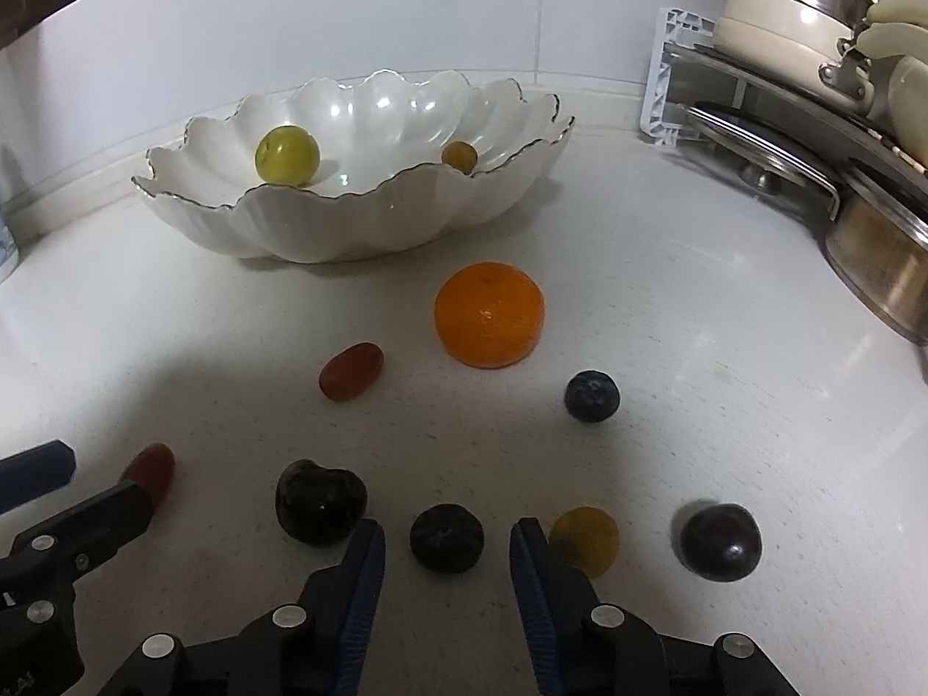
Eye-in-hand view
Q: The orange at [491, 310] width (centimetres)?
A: about 4.4 cm
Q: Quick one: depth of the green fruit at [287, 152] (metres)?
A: about 0.262 m
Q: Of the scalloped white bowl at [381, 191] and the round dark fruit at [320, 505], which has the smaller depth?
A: the round dark fruit
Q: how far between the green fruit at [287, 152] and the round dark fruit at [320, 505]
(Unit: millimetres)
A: about 256 mm
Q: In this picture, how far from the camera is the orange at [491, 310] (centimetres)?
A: about 17.1 cm
